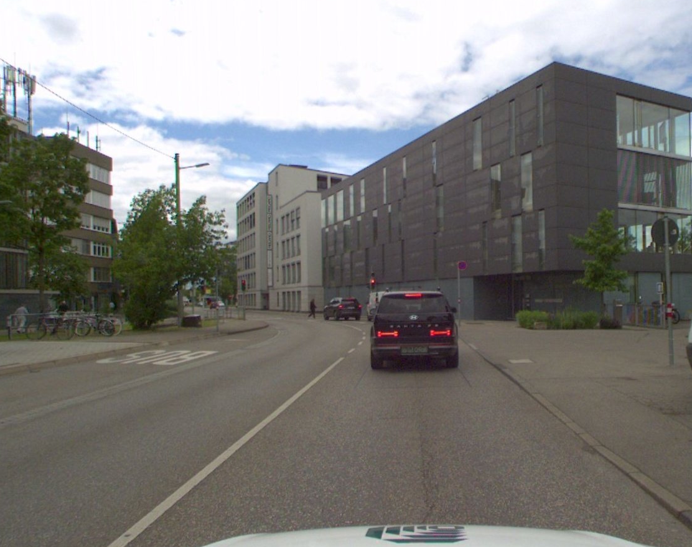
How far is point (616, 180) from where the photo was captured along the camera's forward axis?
103 feet

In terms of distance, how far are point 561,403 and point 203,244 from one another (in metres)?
24.7

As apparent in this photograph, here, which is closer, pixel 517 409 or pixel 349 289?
pixel 517 409

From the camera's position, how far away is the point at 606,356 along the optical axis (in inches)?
527

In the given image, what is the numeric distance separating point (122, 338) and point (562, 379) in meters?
18.2

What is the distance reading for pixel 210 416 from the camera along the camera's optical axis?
26.9 ft

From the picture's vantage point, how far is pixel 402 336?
39.4 ft

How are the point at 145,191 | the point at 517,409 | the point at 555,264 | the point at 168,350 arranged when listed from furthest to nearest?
the point at 145,191 > the point at 555,264 > the point at 168,350 > the point at 517,409

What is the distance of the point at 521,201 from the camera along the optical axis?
32417 millimetres

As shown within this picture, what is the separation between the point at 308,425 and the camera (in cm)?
714

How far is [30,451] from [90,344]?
15106 mm

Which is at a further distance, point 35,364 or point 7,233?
point 7,233

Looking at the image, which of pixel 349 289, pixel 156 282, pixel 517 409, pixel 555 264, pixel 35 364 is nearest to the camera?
pixel 517 409

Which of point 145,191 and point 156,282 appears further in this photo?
point 145,191

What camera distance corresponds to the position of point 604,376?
998 cm

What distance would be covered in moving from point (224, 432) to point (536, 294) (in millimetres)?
31279

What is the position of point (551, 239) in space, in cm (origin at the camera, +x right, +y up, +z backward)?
(1056, 174, -2995)

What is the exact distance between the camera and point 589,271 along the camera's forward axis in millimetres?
26240

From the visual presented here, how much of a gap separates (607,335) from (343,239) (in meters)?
41.6

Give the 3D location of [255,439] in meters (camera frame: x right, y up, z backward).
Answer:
(-0.96, -1.81, -6.71)

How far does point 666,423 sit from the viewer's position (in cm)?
635

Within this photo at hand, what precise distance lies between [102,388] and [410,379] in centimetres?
592

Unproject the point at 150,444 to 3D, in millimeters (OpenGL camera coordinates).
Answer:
(-2081, -1835, -6768)
